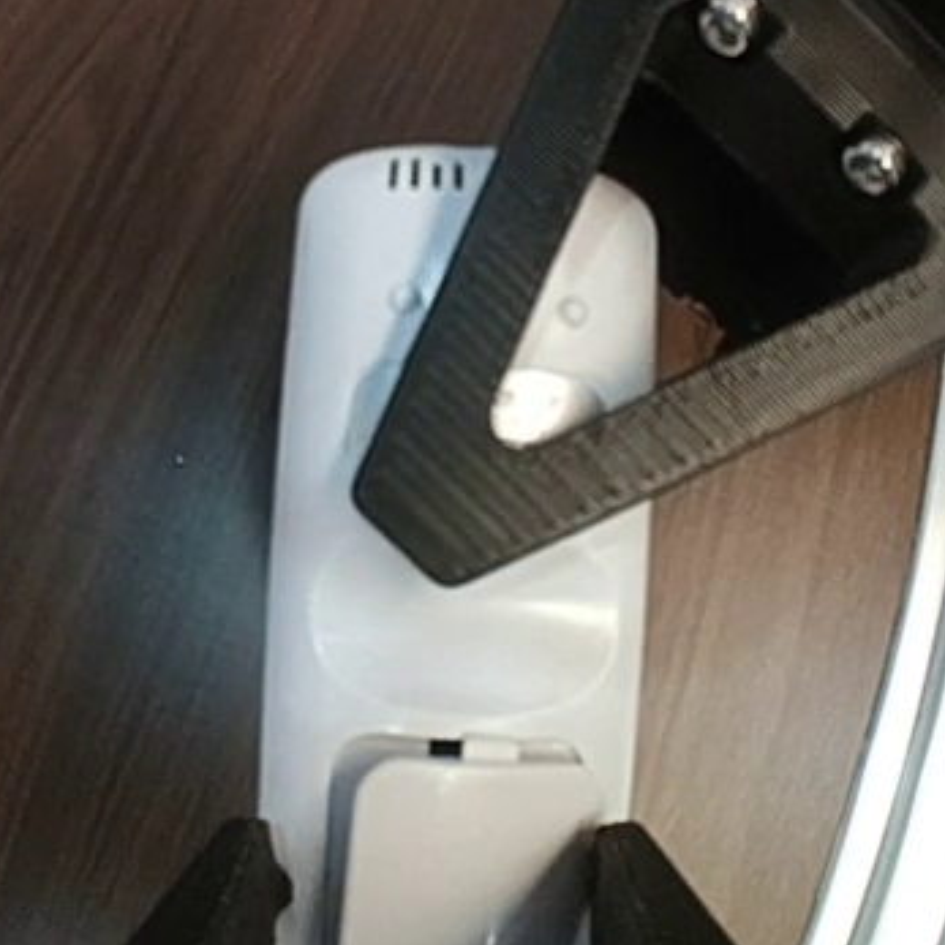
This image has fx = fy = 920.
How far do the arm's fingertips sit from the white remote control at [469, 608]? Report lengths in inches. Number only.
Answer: 1.2
